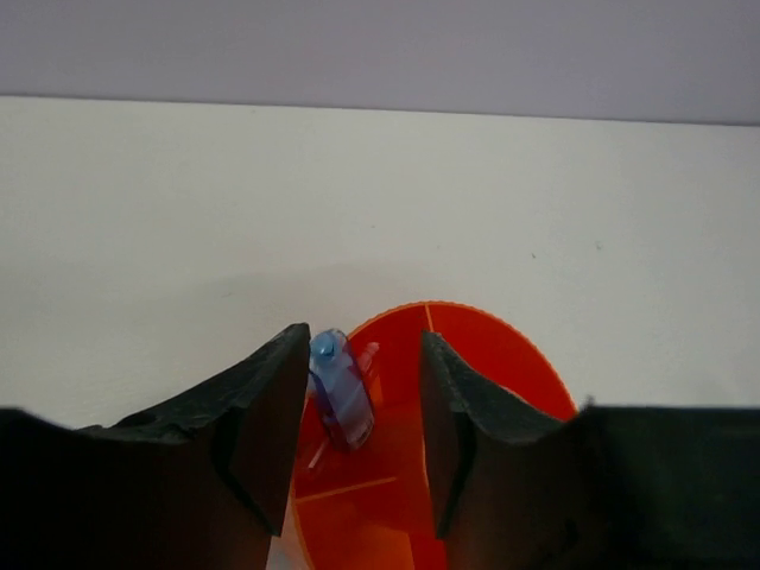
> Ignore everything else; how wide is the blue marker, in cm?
2.0 centimetres
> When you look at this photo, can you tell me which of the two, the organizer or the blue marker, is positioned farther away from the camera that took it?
The organizer
